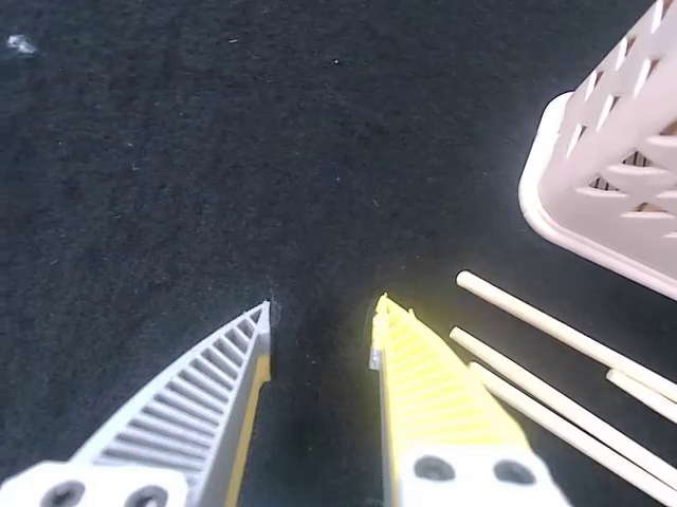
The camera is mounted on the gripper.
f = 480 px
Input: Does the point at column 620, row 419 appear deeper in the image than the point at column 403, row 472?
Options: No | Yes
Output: Yes
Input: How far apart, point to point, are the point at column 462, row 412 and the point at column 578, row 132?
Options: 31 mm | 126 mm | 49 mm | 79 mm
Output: 126 mm
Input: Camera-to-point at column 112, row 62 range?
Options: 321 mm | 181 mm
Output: 181 mm
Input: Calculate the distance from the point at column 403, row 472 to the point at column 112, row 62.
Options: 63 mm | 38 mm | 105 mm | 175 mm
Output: 175 mm
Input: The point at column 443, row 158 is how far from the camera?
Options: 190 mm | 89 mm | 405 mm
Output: 190 mm
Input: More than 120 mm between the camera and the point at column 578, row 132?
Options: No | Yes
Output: Yes
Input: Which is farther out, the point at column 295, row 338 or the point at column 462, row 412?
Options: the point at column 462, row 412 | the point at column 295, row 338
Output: the point at column 295, row 338
